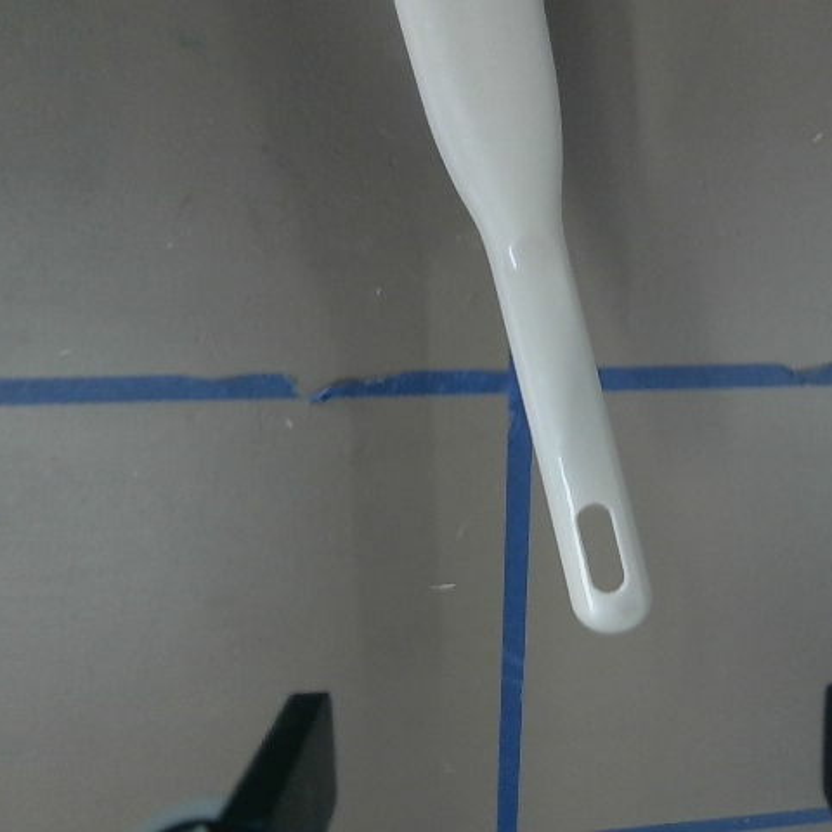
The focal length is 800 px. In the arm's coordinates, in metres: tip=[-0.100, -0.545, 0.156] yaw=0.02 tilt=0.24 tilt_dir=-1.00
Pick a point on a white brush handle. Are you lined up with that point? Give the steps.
White brush handle: at (482, 61)
Spot straight below the gripper: (493, 446)
Offset right in the picture ~ -0.005 m
Offset up in the picture ~ 0.132 m
Picture right, in the arm's axes = (cos(yaw), sin(yaw)) = (cos(0.02), sin(0.02)) = (1.000, 0.020)
Picture up, in the arm's axes = (-sin(yaw), cos(yaw)) = (-0.020, 1.000)
Move = offset right * picture right + offset up * picture up = -0.005 * (1.000, 0.020) + 0.132 * (-0.020, 1.000) = (-0.008, 0.132) m
New position = tip + move = (-0.100, -0.545) + (-0.008, 0.132) = (-0.108, -0.413) m
Distance to move = sqrt((-0.008)**2 + 0.132**2) = 0.132 m
Lined up (within 0.02 m)? 0.132 >= 0.02, so no
